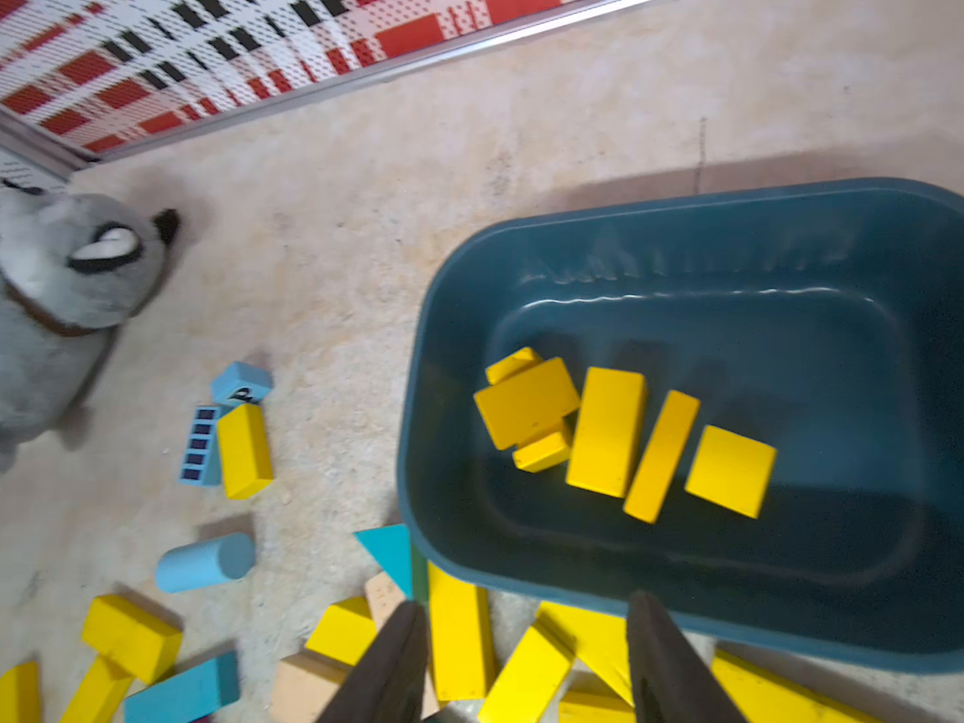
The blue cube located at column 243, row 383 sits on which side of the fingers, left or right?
Left for the blue cube located at column 243, row 383.
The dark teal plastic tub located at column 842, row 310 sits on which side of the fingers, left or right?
Right for the dark teal plastic tub.
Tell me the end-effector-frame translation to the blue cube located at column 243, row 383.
Measured from the fingertips in the gripper's own frame, the blue cube located at column 243, row 383 lies 20.9 cm left, 5.9 cm down and 23.1 cm forward.
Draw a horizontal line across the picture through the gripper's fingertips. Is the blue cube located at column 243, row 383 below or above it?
The blue cube located at column 243, row 383 appears above the gripper's fingertips in the picture.
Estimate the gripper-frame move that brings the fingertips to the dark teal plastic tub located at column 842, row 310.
The gripper should go 15.9 cm right, 2.1 cm up and 15.1 cm forward.
